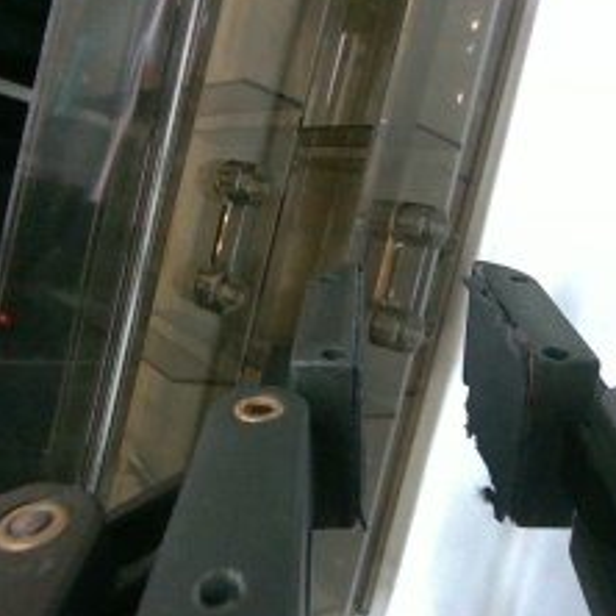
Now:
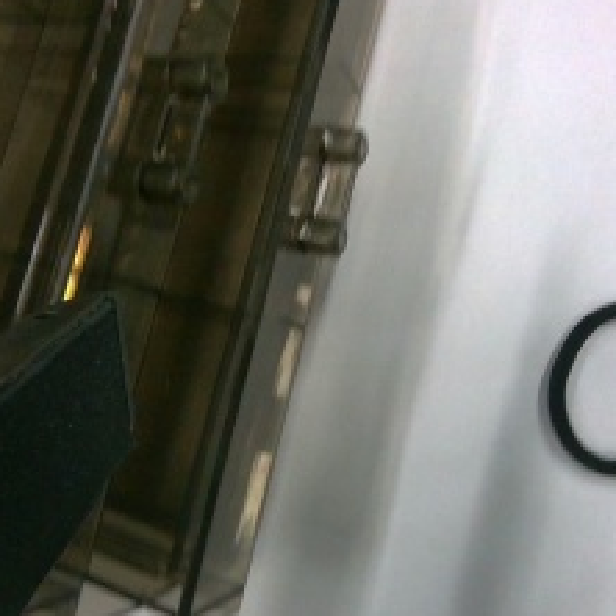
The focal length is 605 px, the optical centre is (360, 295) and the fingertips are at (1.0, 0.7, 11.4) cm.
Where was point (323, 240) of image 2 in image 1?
[386, 333]
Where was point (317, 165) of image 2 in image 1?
[389, 245]
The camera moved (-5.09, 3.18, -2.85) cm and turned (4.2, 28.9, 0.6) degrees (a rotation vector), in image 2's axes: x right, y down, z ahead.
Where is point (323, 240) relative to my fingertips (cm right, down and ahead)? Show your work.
Match in image 1: (386, 333)
Lens distortion: small
Without the rotation = (386, 333) rotated by (-4.2, -28.9, -0.6) degrees = (59, 387)
Disparity in x = 59 - 323 = -264 px
Pixels from centre = 59 - 360 = -301 px
Depth = (focal length * move right - pixels from centre * move ahead) / disparity = (605 * (-5.09) - (-301) * (-2.85)) / (-264) = (-3079.45 - 857.85) / (-264) = -3937.3 / (-264) = 14.9 cm
Right of the camera = (x - centre x) * depth / focal length = (323 - 360) * 14.9 / 605 = -0.9 cm
Down from the camera = (y - centre y) * depth / focal length = (240 - 295) * 14.9 / 605 = -1.4 cm
From the fingertips = (right, down, depth) - fingertips = (-0.9, -1.4, 14.9) - (1.0, 0.7, 11.4) = (-1.9, -2.1, 3.5) cm
Between the fingers? no
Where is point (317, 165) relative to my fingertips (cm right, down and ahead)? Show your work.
Match in image 1: (389, 245)
Lens distortion: small
Without the rotation = (389, 245) rotated by (-4.2, -28.9, -0.6) degrees = (63, 289)
Disparity in x = 63 - 317 = -254 px
Pixels from centre = 63 - 360 = -297 px
Depth = (focal length * move right - pixels from centre * move ahead) / disparity = (605 * (-5.09) - (-297) * (-2.85)) / (-254) = (-3079.45 - 846.45) / (-254) = -3925.9 / (-254) = 15.5 cm
Right of the camera = (x - centre x) * depth / focal length = (317 - 360) * 15.5 / 605 = -1.1 cm
Down from the camera = (y - centre y) * depth / focal length = (165 - 295) * 15.5 / 605 = -3.3 cm
From the fingertips = (right, down, depth) - fingertips = (-1.1, -3.3, 15.5) - (1.0, 0.7, 11.4) = (-2.1, -4.0, 4.1) cm
Between the fingers? no
